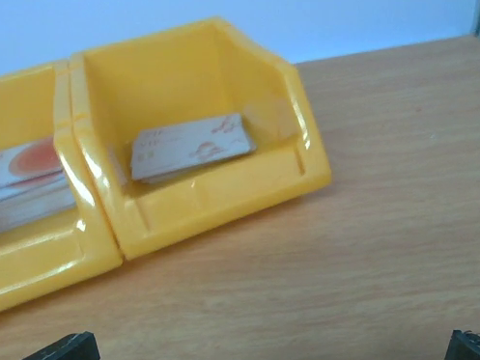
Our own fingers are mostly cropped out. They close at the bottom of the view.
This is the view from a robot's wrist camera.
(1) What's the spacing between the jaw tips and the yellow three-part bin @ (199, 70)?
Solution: 27.3 cm
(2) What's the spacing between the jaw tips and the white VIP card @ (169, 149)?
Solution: 22.8 cm
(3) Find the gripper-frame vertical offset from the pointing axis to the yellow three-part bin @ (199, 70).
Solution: 4.9 cm up
